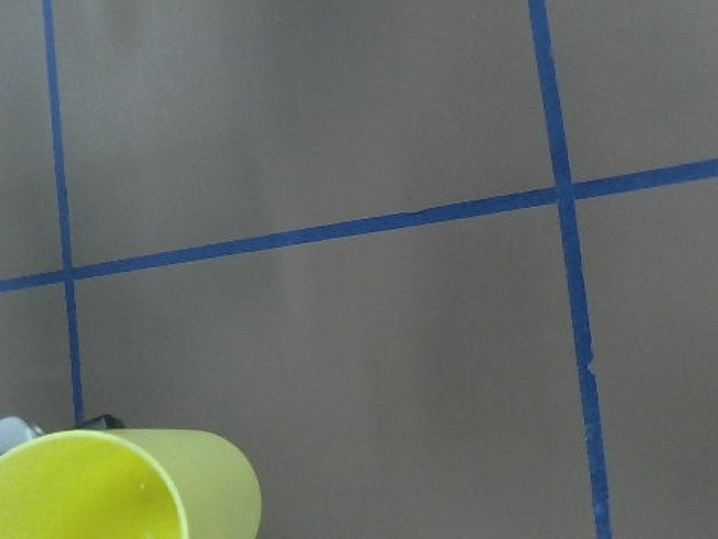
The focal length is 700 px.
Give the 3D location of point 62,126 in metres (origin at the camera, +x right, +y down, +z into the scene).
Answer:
(-0.243, -0.117, 0.585)

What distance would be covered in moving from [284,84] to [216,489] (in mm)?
342

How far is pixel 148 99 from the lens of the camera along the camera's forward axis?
1.795 ft

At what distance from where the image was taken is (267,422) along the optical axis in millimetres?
493

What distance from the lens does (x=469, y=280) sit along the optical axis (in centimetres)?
43.3

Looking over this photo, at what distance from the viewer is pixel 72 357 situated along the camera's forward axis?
1.884 ft

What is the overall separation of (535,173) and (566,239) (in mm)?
44

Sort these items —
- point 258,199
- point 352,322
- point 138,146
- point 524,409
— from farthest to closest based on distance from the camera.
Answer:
point 138,146, point 258,199, point 352,322, point 524,409

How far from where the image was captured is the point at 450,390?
17.17 inches

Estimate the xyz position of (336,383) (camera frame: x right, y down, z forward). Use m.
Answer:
(-0.015, 0.077, 0.470)

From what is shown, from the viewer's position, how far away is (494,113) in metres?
0.429

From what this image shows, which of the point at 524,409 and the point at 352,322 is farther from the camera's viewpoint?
the point at 352,322

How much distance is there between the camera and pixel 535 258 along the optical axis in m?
0.416

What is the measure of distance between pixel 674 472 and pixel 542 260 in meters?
0.139

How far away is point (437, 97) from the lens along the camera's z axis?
44.5 centimetres

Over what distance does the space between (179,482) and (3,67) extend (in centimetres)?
54.6

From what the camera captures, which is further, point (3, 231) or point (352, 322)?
point (3, 231)

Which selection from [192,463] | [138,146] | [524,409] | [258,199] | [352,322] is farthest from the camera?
[138,146]

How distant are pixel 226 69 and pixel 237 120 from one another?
4.0 centimetres

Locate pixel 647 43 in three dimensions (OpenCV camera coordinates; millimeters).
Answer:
(163, -128, 392)

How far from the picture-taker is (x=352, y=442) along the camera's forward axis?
0.464 m

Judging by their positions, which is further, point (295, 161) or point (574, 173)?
point (295, 161)

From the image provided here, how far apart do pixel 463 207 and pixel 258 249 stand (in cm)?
15.3
